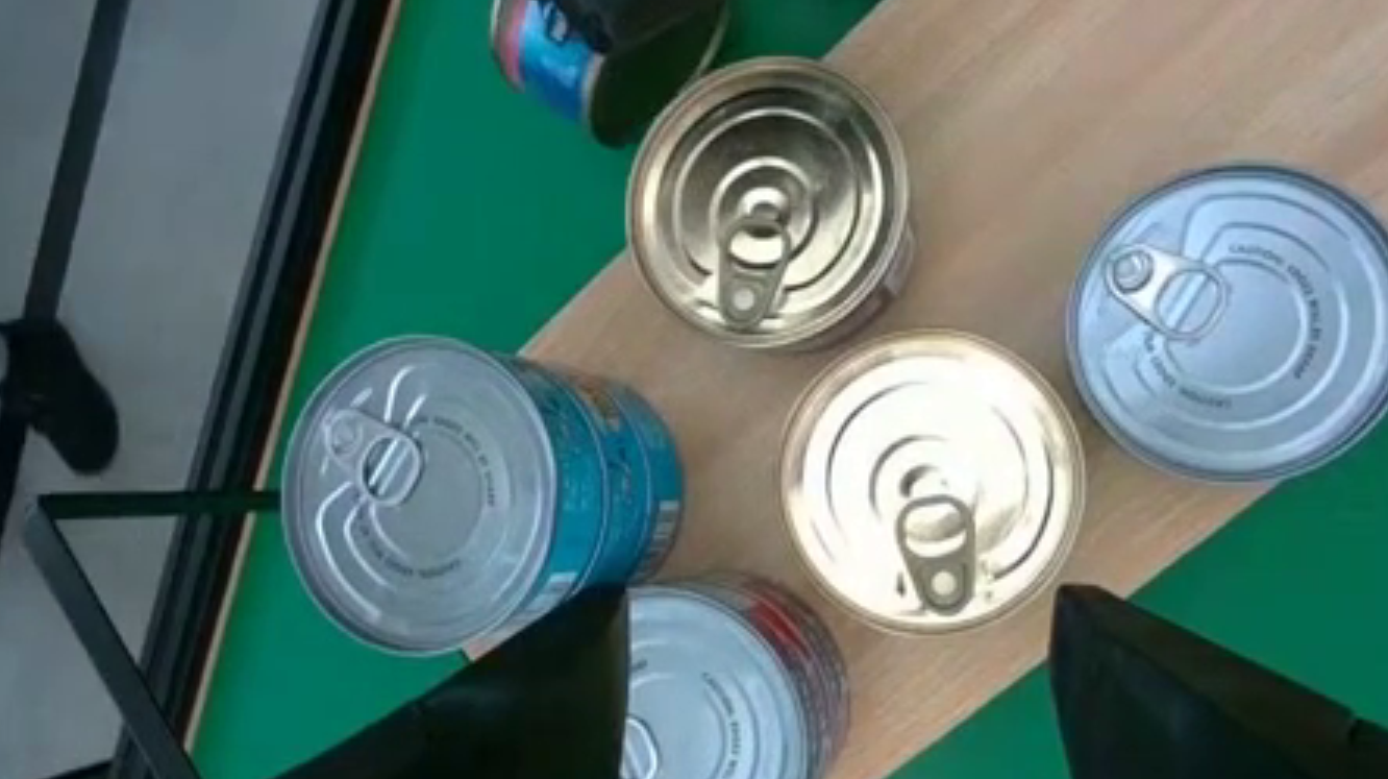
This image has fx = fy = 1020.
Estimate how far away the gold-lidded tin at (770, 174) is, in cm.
29.5
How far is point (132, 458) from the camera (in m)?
1.511
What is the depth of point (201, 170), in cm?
146.4
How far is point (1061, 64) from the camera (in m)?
0.312
